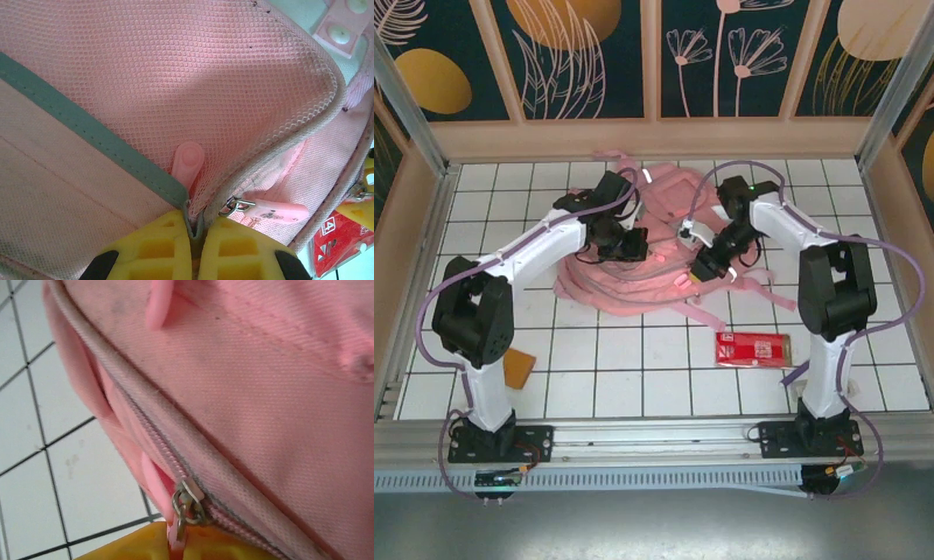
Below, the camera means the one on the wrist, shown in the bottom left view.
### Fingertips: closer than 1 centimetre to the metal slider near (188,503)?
No

